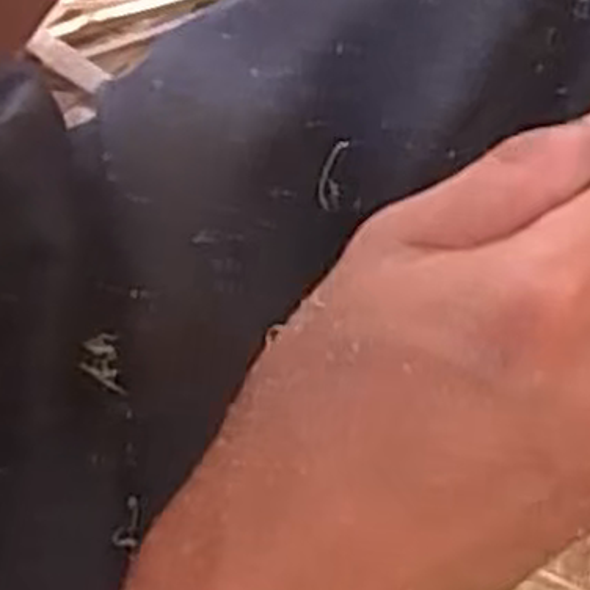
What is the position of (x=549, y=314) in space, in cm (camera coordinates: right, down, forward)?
(4.5, 0.4, 20.5)

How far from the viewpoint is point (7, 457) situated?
1.303ft

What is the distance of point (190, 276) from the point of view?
1.342 ft

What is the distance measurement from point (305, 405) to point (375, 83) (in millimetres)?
193

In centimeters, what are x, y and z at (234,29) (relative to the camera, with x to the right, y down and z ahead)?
(-2.2, -9.6, 42.5)

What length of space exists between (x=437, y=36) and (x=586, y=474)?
206mm

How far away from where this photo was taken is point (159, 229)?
0.418 m

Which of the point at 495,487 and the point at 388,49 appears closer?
the point at 495,487

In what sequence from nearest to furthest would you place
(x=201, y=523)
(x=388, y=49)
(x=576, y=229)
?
(x=576, y=229), (x=201, y=523), (x=388, y=49)

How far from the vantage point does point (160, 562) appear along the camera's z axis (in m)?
0.237

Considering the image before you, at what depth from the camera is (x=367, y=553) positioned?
0.736 ft

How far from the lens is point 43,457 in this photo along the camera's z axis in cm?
40.3

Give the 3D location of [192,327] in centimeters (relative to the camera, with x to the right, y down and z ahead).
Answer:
(-3.4, 1.0, 40.7)

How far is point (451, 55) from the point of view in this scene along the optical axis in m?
0.386

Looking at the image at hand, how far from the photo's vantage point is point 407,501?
221 millimetres

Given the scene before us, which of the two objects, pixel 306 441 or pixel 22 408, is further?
pixel 22 408

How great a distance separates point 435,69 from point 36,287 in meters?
0.163

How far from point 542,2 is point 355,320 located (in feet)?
0.630

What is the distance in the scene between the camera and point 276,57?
0.409 meters

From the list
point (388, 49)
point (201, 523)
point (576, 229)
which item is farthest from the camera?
point (388, 49)

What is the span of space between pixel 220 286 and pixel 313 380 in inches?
7.10

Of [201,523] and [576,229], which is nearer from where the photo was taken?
[576,229]
